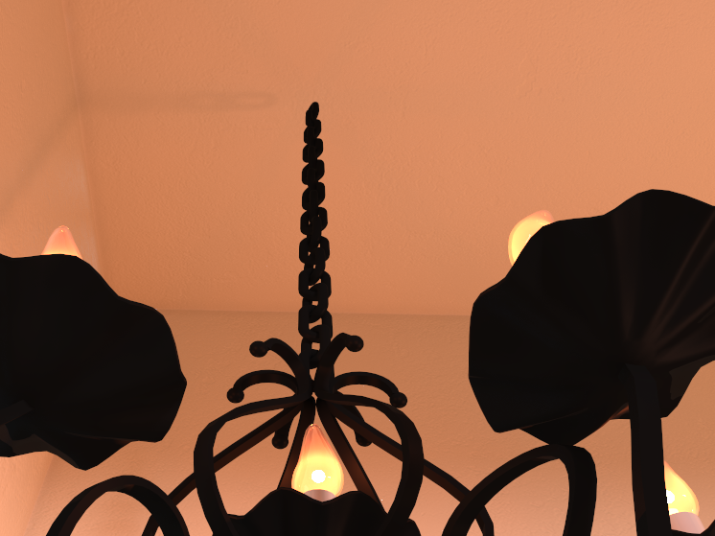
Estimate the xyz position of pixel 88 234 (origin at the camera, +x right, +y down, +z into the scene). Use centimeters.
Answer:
(-44, -5, 137)

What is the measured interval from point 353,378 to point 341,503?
21 centimetres

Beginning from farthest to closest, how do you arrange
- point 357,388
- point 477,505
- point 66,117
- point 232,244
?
point 232,244 > point 357,388 > point 66,117 > point 477,505

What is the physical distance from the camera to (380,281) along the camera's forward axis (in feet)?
4.93

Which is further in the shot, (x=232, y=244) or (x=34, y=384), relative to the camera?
(x=232, y=244)

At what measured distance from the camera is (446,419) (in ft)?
4.23

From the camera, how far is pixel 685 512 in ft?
1.86

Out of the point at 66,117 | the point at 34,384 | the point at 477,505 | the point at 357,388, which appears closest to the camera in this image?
the point at 34,384

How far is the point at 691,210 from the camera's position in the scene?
14.3 inches

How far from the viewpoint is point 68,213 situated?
1.24 metres

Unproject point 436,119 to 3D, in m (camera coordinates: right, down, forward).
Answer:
(0.12, -0.23, 1.34)

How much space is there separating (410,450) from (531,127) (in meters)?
0.96

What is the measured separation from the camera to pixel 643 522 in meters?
0.28

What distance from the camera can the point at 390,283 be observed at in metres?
1.50

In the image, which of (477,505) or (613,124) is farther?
(613,124)

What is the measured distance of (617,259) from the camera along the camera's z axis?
36 cm

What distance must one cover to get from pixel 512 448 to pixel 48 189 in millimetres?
751

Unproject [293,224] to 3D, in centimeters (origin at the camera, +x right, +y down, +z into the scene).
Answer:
(-11, -7, 143)

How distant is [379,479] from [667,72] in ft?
2.43

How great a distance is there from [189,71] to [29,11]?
27 cm

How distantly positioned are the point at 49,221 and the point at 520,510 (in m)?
0.75

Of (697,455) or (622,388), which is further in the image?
(697,455)

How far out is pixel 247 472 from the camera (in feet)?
3.81
